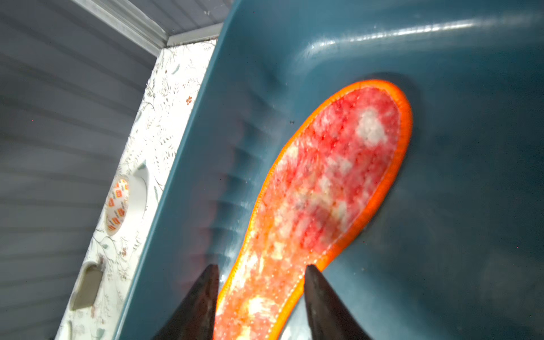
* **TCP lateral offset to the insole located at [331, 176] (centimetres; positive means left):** -4.1
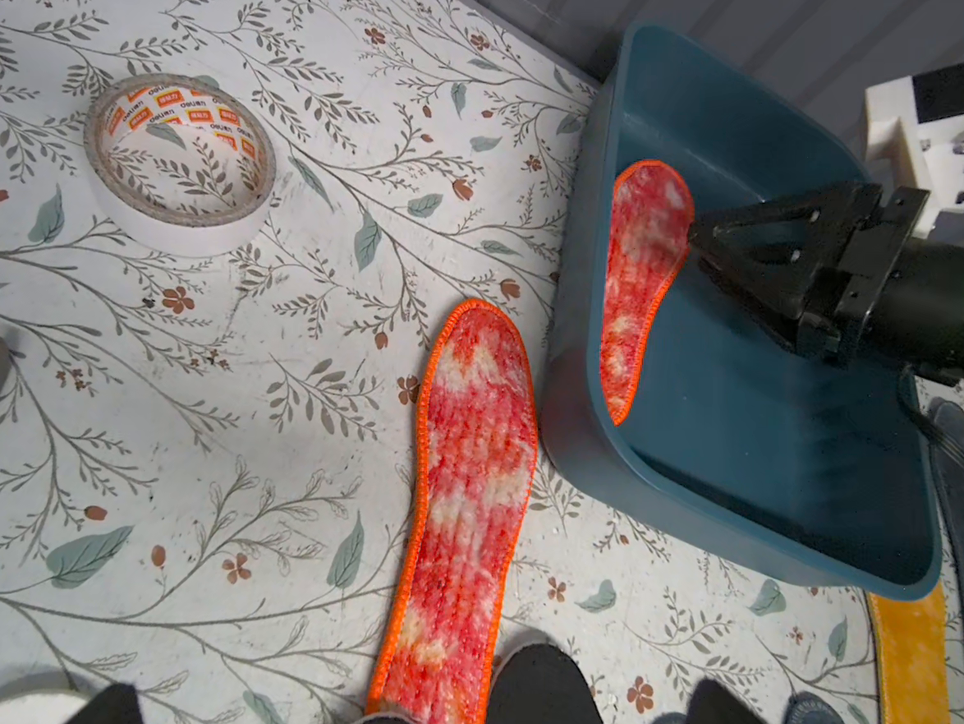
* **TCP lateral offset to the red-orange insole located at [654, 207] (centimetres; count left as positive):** -18.0
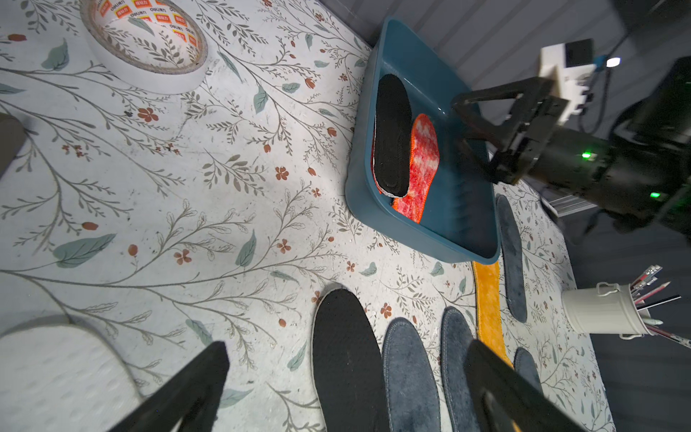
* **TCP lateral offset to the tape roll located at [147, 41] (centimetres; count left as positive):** 19.5
